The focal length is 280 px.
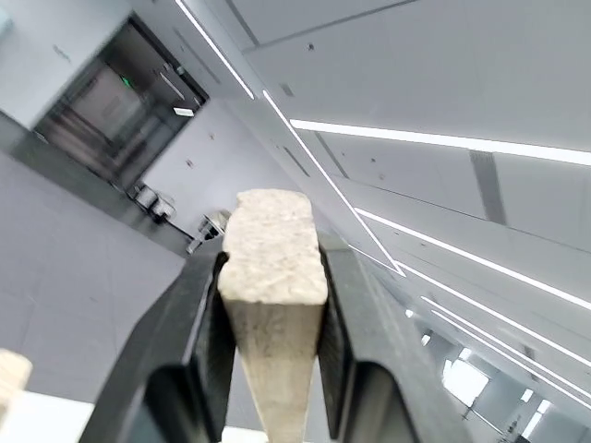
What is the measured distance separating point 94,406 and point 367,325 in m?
0.05

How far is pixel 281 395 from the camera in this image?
0.300 feet

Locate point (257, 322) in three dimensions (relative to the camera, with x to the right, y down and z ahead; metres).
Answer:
(-0.008, 0.021, 0.066)

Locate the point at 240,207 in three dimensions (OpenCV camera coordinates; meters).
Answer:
(-0.016, -0.008, 0.087)

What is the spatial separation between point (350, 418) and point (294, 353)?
0.82 inches

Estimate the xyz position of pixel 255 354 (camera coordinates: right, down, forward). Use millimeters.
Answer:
(-10, 33, 76)

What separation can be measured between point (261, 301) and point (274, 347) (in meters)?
0.02

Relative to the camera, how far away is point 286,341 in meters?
0.07

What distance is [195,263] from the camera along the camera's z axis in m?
0.07

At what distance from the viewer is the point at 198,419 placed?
6.0 centimetres

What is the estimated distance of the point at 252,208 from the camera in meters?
0.09

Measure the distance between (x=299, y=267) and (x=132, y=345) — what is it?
3.8 centimetres

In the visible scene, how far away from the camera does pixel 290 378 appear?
0.277ft

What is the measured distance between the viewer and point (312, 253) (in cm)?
7.1

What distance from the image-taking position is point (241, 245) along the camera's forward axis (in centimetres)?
7.3

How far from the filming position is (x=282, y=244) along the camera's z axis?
2.89 inches
